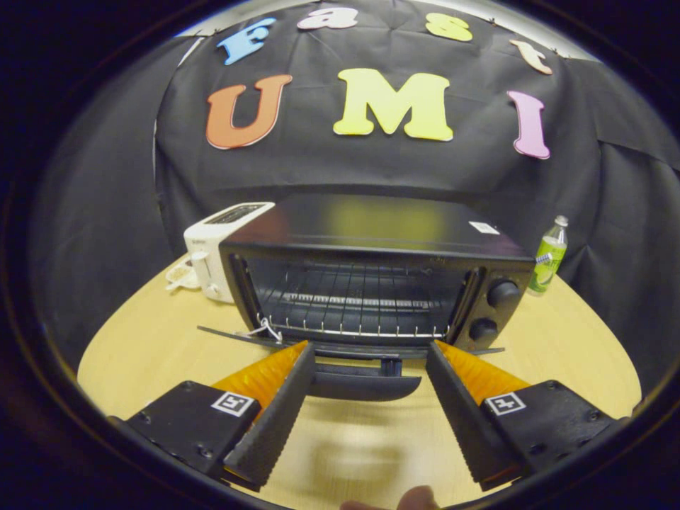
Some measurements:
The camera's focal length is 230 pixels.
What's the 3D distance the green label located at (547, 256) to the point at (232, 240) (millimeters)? 463 mm.
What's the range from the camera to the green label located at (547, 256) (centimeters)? 26.5 cm.
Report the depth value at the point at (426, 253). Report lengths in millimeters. 184 mm.
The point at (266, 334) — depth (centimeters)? 29.1 cm.
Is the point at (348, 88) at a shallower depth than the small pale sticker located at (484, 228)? No.
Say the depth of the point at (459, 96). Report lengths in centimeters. 46.1 cm.
